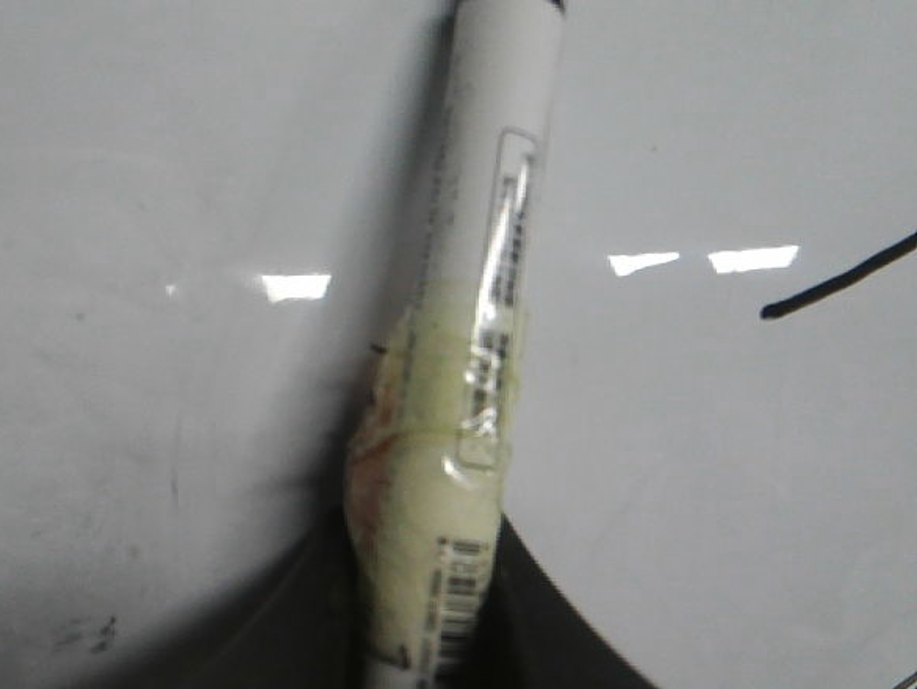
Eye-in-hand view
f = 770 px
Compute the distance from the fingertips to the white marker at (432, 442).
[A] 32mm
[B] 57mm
A
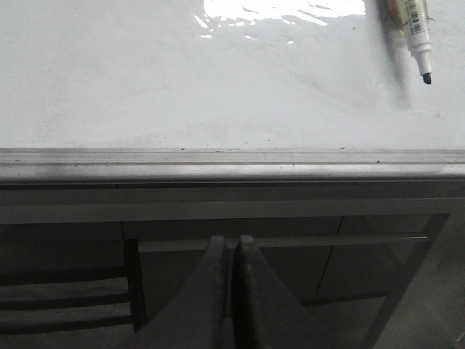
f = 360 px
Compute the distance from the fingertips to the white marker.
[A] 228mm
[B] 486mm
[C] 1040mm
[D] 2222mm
A
